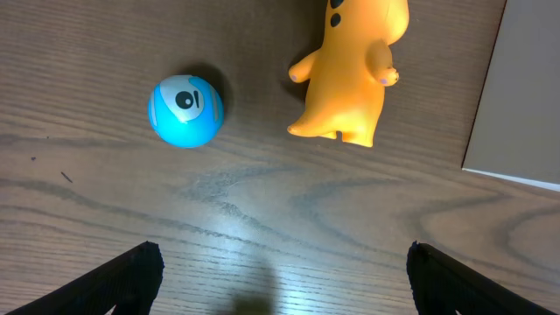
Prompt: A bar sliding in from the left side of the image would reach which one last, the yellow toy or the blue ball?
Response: the yellow toy

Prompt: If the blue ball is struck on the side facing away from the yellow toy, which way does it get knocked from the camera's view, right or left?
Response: right

